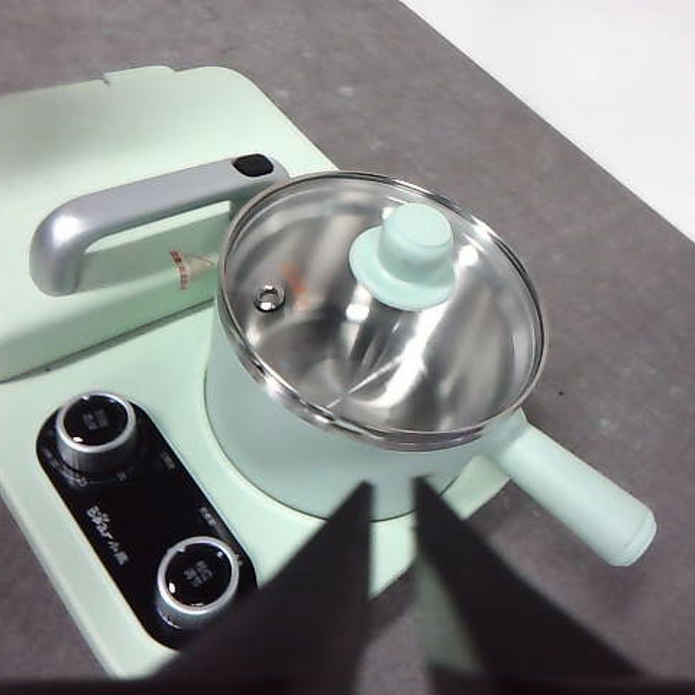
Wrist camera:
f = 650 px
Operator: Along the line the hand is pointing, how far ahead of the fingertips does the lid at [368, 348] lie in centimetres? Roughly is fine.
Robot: The lid at [368, 348] is 22 cm ahead.
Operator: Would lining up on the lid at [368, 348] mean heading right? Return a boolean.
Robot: False
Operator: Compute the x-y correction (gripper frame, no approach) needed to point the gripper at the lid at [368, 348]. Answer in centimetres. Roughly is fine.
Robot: It's 1 cm left and 5 cm down.
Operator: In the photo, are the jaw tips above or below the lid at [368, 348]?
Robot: The jaw tips appear below the lid at [368, 348] in the photo.
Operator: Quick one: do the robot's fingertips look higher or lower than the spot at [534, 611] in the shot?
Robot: In the shot, the robot's fingertips appear higher than the spot at [534, 611].
